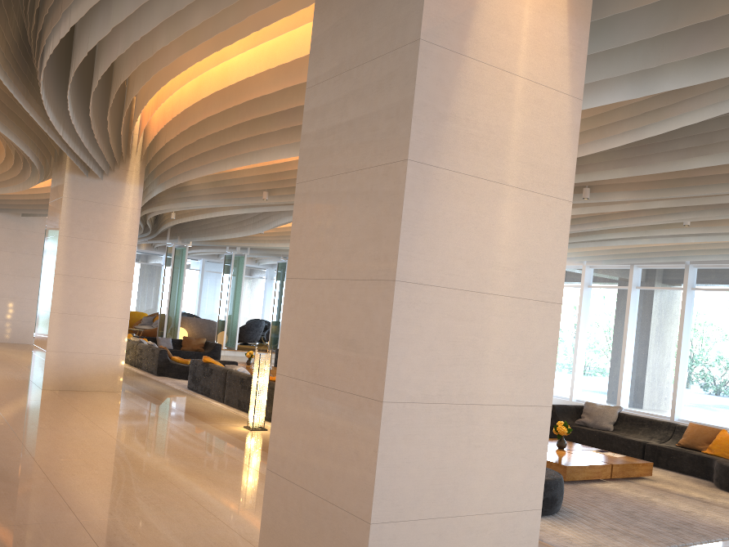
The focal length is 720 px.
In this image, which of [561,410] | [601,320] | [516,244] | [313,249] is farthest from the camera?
[601,320]

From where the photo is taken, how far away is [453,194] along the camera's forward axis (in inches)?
154

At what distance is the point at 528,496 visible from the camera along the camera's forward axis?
4237mm

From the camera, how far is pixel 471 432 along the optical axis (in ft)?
13.1

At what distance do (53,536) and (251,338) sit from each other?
23004mm

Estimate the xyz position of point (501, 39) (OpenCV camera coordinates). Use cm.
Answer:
(76, -130, 409)

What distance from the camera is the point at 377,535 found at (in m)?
3.66

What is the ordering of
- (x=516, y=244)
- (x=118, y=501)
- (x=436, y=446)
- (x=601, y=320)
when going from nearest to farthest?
(x=436, y=446), (x=516, y=244), (x=118, y=501), (x=601, y=320)

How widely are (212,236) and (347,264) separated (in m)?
17.8

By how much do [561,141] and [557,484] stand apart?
362cm

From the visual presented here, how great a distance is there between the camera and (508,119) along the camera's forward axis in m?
4.13

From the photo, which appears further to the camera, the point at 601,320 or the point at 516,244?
the point at 601,320

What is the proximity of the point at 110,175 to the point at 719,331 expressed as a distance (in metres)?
12.0

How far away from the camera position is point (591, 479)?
328 inches

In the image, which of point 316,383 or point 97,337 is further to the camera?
point 97,337

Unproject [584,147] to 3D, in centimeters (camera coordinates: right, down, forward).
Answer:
(219, -125, 724)

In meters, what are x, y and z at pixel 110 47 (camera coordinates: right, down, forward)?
(-2.26, -2.01, 6.63)

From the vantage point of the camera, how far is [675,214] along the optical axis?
10183 millimetres

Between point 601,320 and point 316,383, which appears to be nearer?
point 316,383

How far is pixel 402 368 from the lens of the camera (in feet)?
12.3

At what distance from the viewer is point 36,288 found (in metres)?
20.5

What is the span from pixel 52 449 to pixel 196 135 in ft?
14.2

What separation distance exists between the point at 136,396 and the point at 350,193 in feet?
29.6
